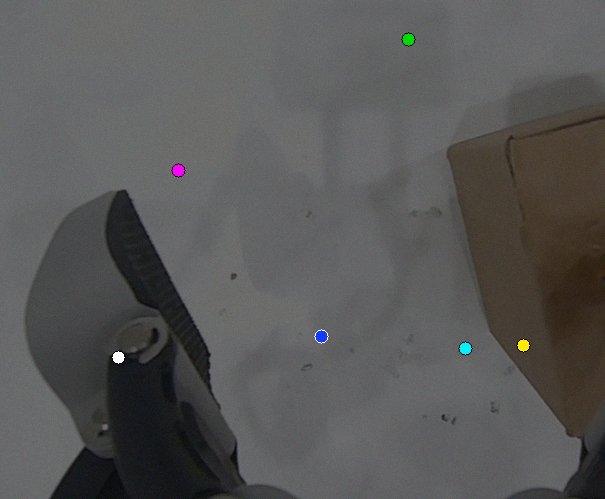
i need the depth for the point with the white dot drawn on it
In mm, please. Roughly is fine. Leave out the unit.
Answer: 77
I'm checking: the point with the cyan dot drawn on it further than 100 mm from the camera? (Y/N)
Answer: Y
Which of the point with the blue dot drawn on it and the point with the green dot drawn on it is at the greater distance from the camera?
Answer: point with the blue dot drawn on it
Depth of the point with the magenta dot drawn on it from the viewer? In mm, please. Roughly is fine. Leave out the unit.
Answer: 194
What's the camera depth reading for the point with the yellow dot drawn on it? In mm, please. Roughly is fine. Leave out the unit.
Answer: 148
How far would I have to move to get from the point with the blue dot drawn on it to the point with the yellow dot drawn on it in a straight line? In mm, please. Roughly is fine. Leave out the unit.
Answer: 83
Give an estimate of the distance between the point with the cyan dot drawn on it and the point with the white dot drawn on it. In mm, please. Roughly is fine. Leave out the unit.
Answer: 158
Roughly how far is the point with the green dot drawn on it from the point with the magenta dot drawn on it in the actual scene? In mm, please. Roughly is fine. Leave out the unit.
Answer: 102
